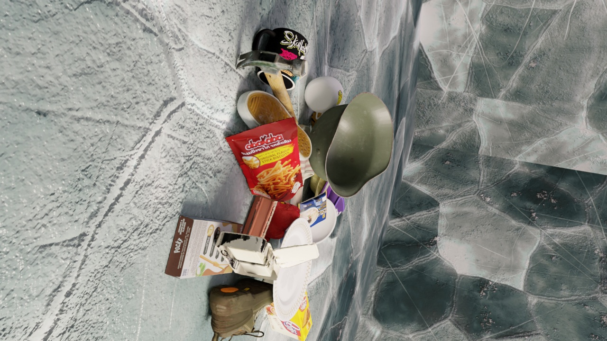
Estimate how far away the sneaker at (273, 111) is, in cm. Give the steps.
Edge pixels: (237, 99), (311, 144)
Real size parallel to the image plane: about 18.2 cm
Size in the image = sqrt((311 - 237)^2 + (144 - 99)^2) = 87 px
Focal length: about 440 px
Depth = focal length * real size / size in the image = 440 * 18.2 / 87 = 92.0 cm
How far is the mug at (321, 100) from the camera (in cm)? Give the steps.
Edge pixels: (306, 105), (340, 83)
Real size parallel to the image plane: about 10.8 cm
Size in the image = sqrt((340 - 306)^2 + (105 - 83)^2) = 40 px
Depth = focal length * real size / size in the image = 440 * 10.8 / 40 = 118.8 cm
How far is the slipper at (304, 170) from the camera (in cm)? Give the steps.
Edge pixels: (303, 125), (292, 204)
Real size parallel to the image plane: about 21.8 cm
Size in the image = sqrt((303 - 292)^2 + (204 - 125)^2) = 80 px
Depth = focal length * real size / size in the image = 440 * 21.8 / 80 = 119.9 cm
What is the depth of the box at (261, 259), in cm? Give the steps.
Edge pixels: (216, 243), (317, 257)
Real size parallel to the image plane: about 19.6 cm
Size in the image = sqrt((317 - 216)^2 + (257 - 243)^2) = 102 px
Depth = focal length * real size / size in the image = 440 * 19.6 / 102 = 84.5 cm
